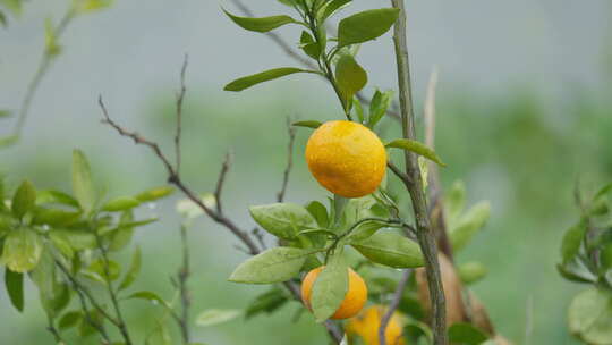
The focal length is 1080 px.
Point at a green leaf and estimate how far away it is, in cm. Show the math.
Position in the image: (262, 77)
Edges: (223, 87), (315, 72)
Size in the image = √((315 − 223)² + (87 − 72)²) = 93 px
Actual size ≈ 5.2 cm
Distance from the camera = focal length × actual size / size in the image = 1080 × 5.2 / 93 = 60.4 cm
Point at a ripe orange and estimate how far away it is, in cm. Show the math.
Position in the image: (346, 158)
Edges: (311, 135), (381, 181)
Size in the image = √((381 − 311)² + (181 − 135)²) = 84 px
Actual size ≈ 4.6 cm
Distance from the camera = focal length × actual size / size in the image = 1080 × 4.6 / 84 = 59.1 cm
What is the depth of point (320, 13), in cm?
61.5
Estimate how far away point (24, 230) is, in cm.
85.2
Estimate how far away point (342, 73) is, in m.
0.584
